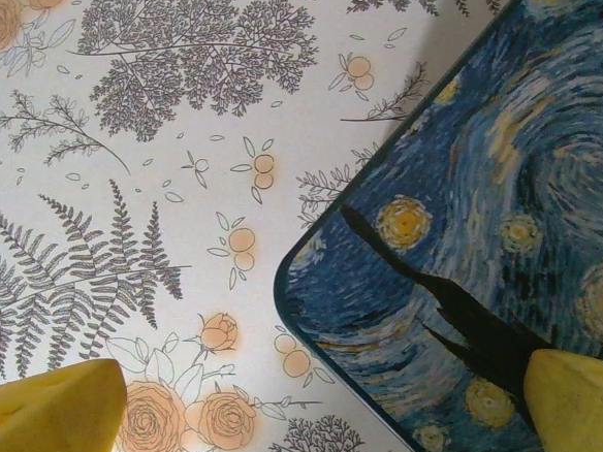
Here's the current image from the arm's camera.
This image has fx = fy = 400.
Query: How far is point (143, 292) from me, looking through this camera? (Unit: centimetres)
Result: 20.0
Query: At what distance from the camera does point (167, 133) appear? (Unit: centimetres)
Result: 20.3
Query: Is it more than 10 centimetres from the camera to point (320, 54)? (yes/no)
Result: yes
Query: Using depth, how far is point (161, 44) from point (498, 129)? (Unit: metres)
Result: 0.170
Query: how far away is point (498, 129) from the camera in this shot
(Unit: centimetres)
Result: 12.1
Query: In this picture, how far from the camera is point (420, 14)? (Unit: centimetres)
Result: 17.7
